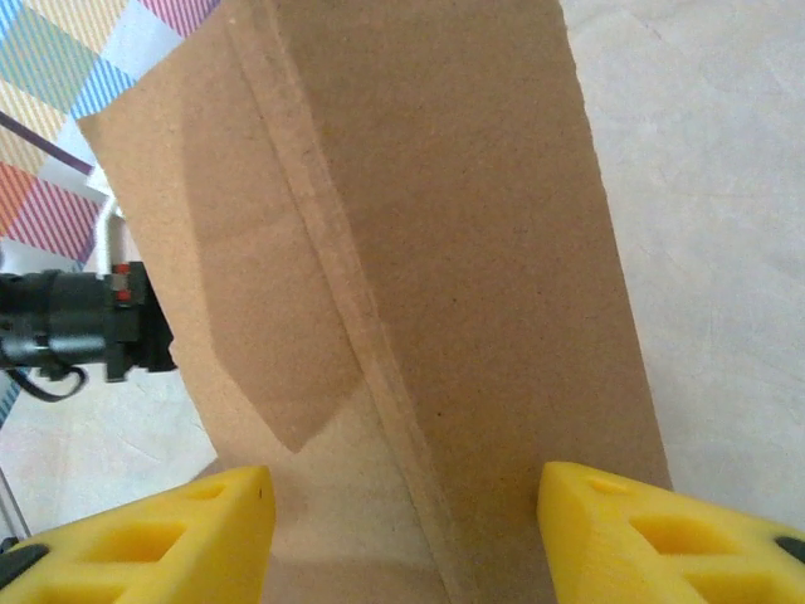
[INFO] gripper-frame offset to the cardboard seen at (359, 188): left by 0.7 centimeters / up by 5.5 centimeters / forward by 0.8 centimeters
